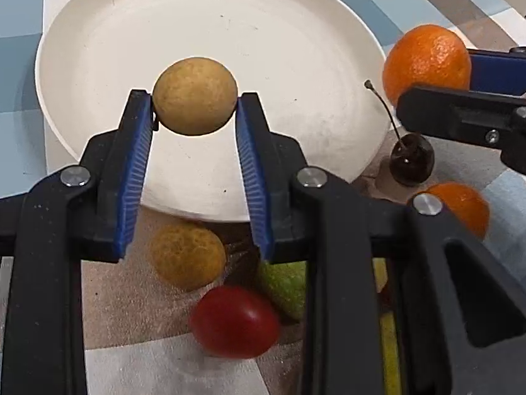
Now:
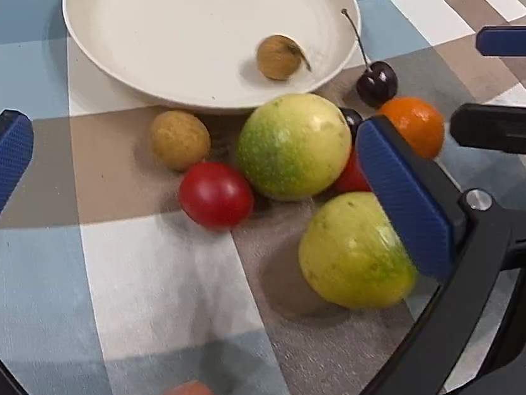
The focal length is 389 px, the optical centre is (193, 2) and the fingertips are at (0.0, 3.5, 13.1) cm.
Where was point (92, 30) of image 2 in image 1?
[73, 101]
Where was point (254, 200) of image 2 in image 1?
[281, 323]
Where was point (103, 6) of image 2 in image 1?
[85, 67]
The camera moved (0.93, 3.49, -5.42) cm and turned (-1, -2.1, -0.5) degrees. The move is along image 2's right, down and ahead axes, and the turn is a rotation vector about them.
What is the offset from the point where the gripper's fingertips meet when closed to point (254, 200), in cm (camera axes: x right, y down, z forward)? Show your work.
Match in image 1: (281, 323)
Lens distortion: too large to triangulate
Depth ≈ 19.0 cm
Right of the camera ≈ 3.3 cm
Down from the camera ≈ 10.7 cm
Offset = (right, down, depth) - fingertips = (3.3, 10.7, 19.0) - (0.0, 3.5, 13.1) = (3.3, 7.2, 5.9) cm
Between the fingers? no
